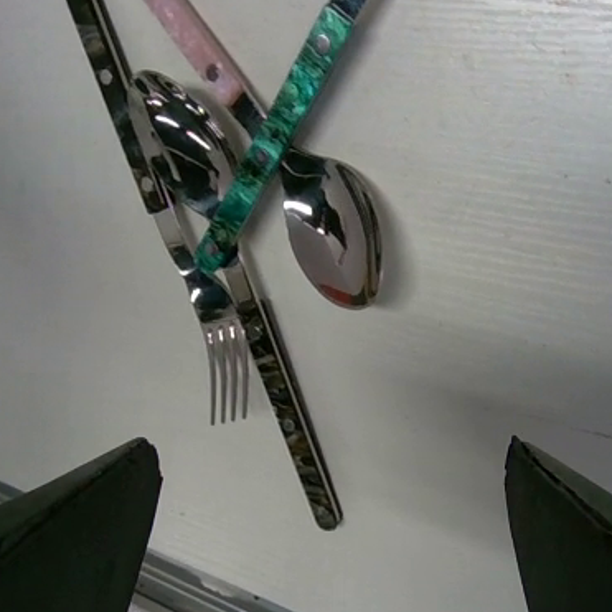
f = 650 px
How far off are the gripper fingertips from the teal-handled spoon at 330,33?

Estimated at 15.3 cm.

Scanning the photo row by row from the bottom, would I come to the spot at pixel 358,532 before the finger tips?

Yes.

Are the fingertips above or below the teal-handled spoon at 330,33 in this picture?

The fingertips appear below the teal-handled spoon at 330,33 in the picture.

